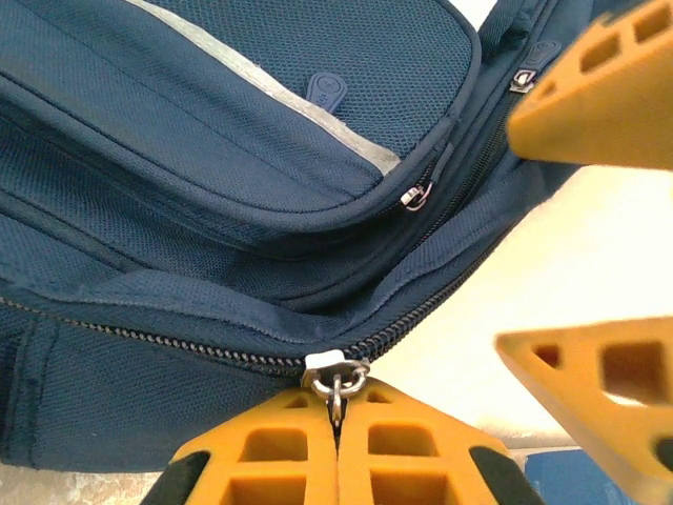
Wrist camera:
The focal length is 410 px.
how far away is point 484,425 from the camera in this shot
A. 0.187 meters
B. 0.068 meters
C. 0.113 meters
A

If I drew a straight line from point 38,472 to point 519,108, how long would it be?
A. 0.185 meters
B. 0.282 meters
A

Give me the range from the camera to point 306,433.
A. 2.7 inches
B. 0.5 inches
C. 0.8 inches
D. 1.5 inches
A

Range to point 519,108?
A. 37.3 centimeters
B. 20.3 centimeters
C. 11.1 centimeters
C

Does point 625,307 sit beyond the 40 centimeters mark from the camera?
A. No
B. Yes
A

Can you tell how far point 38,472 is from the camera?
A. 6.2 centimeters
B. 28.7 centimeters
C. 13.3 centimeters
C

